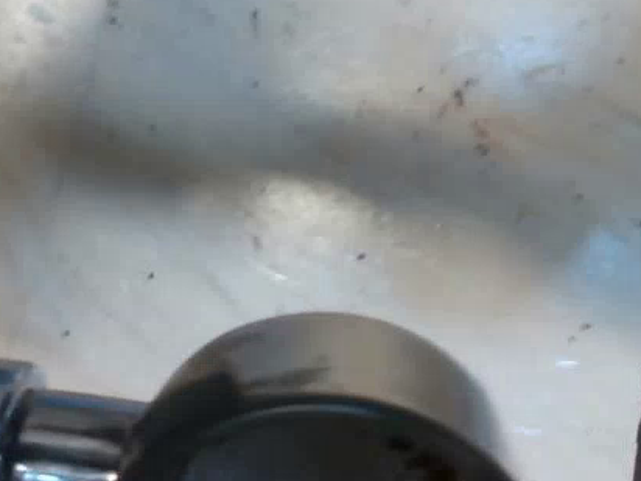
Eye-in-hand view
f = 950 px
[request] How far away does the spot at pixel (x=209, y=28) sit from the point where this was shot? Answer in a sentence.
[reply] In this image, the depth of the spot at pixel (x=209, y=28) is roughly 24.3 cm.
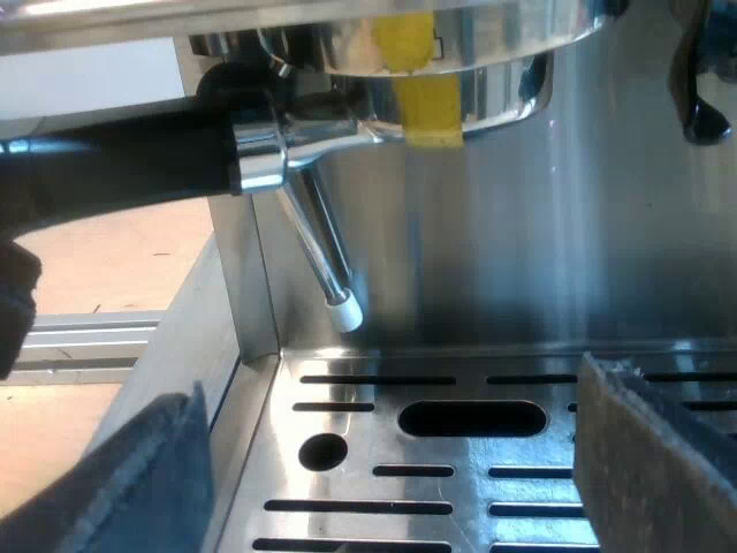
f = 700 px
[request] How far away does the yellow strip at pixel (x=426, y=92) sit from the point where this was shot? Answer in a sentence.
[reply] In this image, the depth of the yellow strip at pixel (x=426, y=92) is roughly 17.2 cm.
